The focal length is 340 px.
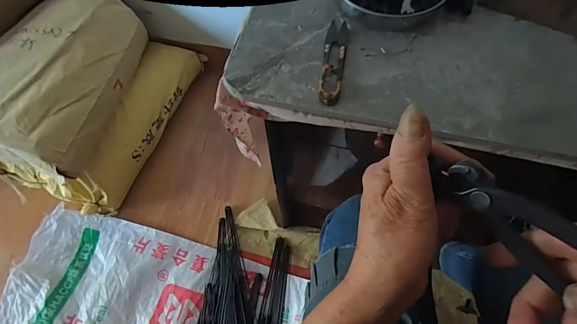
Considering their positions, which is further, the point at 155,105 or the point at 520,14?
the point at 155,105

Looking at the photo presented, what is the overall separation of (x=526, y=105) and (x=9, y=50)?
1201mm

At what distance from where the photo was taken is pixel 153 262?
41.18 inches

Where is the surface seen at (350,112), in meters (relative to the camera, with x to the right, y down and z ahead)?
(0.064, -0.051, 0.350)

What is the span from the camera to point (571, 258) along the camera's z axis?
203 millimetres

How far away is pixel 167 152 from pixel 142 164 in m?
0.101

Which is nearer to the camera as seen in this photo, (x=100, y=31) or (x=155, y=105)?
(x=100, y=31)

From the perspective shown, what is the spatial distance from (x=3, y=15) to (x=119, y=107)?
499 mm

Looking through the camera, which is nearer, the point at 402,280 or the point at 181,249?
the point at 402,280

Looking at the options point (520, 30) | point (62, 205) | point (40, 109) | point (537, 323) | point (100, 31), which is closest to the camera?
point (537, 323)

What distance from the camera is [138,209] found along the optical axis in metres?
1.143

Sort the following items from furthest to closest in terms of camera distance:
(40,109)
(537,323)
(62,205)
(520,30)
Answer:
(62,205) → (40,109) → (520,30) → (537,323)

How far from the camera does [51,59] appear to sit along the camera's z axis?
3.104 ft

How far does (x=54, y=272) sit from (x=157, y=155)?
475 millimetres

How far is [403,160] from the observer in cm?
21.2

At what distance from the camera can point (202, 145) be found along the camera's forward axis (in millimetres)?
1218

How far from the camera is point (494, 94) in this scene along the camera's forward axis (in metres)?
0.352

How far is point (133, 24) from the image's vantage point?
108.4 centimetres

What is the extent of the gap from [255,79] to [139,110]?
882mm

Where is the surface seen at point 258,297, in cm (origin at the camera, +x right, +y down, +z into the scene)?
(-8.6, 39.4, 99.2)

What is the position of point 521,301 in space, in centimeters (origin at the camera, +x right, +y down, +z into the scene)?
(14.6, 8.7, 21.4)

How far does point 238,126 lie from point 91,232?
90.5 centimetres

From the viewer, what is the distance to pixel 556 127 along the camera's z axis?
1.095ft
